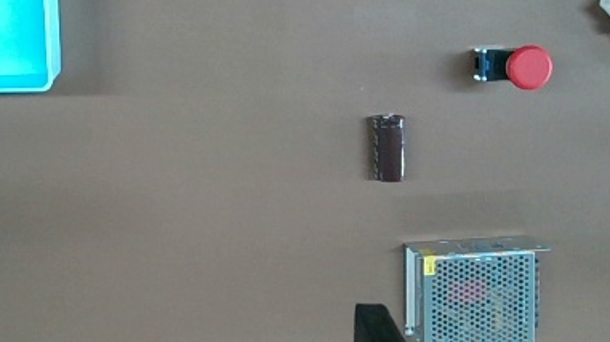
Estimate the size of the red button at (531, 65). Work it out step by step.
Physical size ≈ 3.8 cm
Edge pixels: (514, 83), (546, 51)
Size in the image = sqrt((546 - 514)^2 + (83 - 51)^2) = 45 px
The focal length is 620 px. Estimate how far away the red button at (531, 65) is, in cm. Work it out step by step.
Distance = focal length * physical size / size in the image = 620 * 3.8 / 45 = 52.4 cm
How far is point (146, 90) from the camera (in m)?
0.596
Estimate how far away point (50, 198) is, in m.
0.605
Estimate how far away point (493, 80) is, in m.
0.589
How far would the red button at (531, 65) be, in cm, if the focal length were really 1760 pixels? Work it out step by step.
Distance = focal length * physical size / size in the image = 1760 * 3.8 / 45 = 148.6 cm
